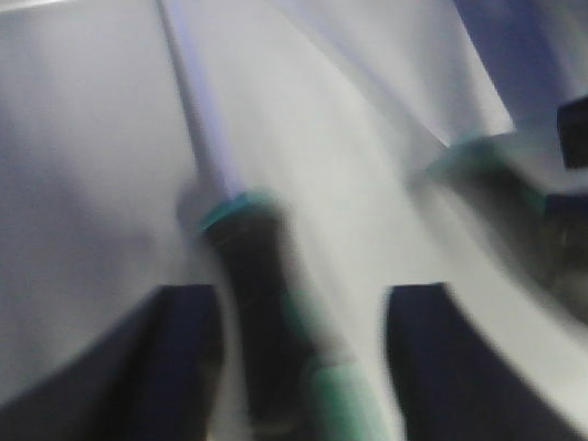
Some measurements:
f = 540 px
**Question:** Camera-to-pixel x=188, y=439 range? Use a full sentence.
**Answer:** The camera sees pixel x=188, y=439 at a depth of 78 millimetres.

**Question:** Camera-to-pixel x=377, y=31 range? Use a full sentence.
**Answer:** The camera sees pixel x=377, y=31 at a depth of 235 millimetres.

**Question:** Camera-to-pixel x=270, y=43 range? Use a full sentence.
**Answer:** The camera sees pixel x=270, y=43 at a depth of 216 millimetres.

**Question:** Camera-to-pixel x=342, y=235 range? Use a full sentence.
**Answer:** The camera sees pixel x=342, y=235 at a depth of 202 millimetres.

